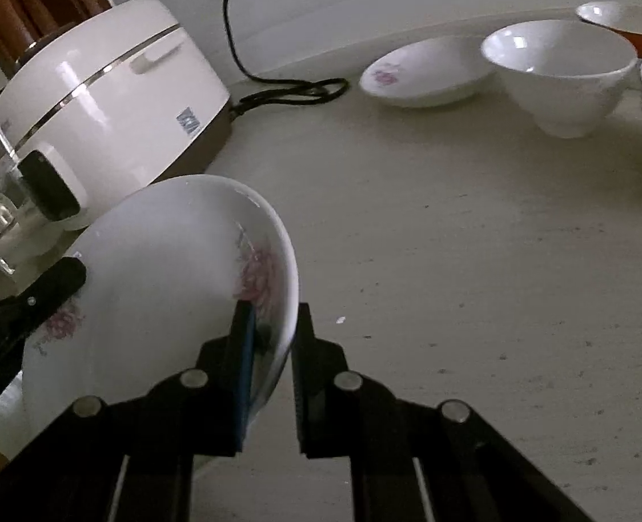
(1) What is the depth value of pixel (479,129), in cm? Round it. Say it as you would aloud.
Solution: twenty-three centimetres
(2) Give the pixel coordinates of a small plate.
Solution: (423,73)
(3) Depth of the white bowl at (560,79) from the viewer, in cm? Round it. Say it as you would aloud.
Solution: thirteen centimetres
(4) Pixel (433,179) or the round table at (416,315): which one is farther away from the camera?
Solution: not in frame
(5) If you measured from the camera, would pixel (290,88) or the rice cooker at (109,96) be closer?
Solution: the rice cooker at (109,96)
